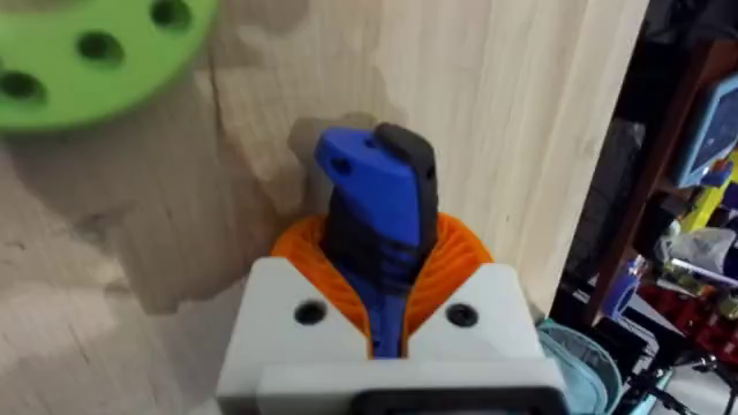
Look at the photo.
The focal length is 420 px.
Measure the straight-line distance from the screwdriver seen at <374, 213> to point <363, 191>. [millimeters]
10

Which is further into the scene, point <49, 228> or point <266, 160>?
point <266, 160>

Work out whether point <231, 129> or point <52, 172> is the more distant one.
point <231, 129>

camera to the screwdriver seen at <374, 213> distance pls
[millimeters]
160

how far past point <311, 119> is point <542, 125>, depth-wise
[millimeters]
119

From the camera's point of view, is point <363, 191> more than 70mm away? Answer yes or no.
yes

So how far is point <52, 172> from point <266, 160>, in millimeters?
71

